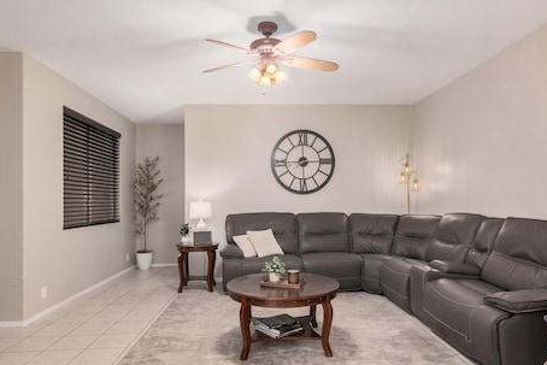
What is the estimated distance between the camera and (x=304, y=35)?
8.78ft

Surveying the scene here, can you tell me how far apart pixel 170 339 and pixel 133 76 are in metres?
2.91

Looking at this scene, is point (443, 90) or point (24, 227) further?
point (443, 90)

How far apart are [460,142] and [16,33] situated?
462 centimetres

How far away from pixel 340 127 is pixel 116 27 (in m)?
3.56

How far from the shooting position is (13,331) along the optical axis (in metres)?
3.34

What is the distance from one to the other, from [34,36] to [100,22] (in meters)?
0.71

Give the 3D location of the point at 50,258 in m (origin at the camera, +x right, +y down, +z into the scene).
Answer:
(-2.38, 0.81, 3.93)

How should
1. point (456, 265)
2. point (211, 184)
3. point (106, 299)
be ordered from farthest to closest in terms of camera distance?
point (211, 184), point (106, 299), point (456, 265)

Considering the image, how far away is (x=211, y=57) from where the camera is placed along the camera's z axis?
149 inches

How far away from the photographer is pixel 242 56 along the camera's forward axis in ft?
12.4

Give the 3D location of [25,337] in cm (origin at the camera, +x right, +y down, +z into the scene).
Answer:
(-215, 136, 318)

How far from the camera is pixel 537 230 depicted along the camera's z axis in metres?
2.83

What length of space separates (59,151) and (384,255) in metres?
4.15

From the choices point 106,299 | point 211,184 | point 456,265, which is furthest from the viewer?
point 211,184

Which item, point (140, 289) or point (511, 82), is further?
point (140, 289)

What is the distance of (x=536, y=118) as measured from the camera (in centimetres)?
321

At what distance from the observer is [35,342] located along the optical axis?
121 inches

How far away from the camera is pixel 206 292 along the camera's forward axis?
479 centimetres

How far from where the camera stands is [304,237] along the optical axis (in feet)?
17.0

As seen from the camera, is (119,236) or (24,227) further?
(119,236)

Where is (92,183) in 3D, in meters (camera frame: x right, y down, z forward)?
(-2.45, 0.02, 5.05)

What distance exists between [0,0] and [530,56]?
4.21 meters
